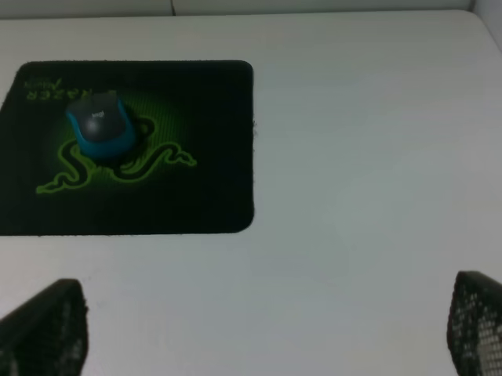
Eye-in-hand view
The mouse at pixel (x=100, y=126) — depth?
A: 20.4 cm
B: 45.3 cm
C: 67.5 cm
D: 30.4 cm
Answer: B
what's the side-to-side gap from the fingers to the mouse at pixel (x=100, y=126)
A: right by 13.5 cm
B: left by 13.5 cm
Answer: B
